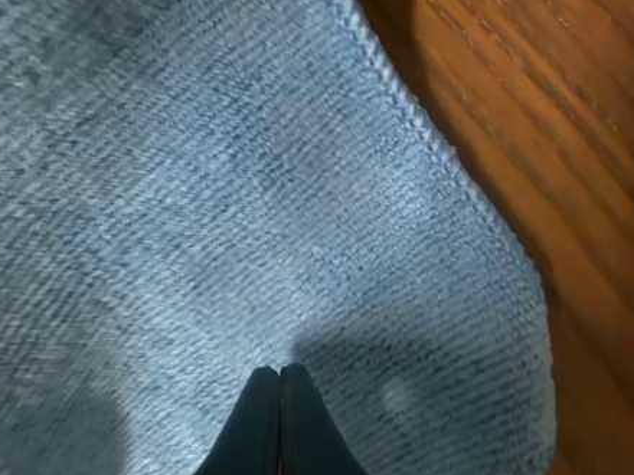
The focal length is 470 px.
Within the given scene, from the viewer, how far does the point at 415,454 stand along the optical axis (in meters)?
0.10

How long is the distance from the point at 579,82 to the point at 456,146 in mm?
28

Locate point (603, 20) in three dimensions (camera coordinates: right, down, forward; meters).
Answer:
(0.059, -0.045, 0.102)

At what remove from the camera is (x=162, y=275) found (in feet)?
0.33

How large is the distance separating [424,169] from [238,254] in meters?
0.04

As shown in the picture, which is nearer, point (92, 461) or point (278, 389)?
point (278, 389)

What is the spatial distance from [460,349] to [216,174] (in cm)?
6.3

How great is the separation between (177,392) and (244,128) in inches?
2.38

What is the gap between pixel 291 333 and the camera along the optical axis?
0.336 ft

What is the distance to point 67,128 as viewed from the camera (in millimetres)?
94

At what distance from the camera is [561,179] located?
0.342 ft

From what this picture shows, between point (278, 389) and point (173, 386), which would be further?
point (173, 386)

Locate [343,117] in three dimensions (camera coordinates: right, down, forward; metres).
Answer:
(0.005, -0.025, 0.097)

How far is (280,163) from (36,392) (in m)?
0.07

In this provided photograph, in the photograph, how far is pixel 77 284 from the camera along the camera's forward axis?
0.10 meters

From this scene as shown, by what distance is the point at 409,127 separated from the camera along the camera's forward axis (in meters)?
0.10

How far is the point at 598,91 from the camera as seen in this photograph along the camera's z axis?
103mm

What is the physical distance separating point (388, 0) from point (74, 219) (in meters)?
0.08

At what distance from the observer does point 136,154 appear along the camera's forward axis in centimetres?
9.7

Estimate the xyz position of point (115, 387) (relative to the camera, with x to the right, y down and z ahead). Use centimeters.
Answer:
(-4.6, 3.5, 10.4)
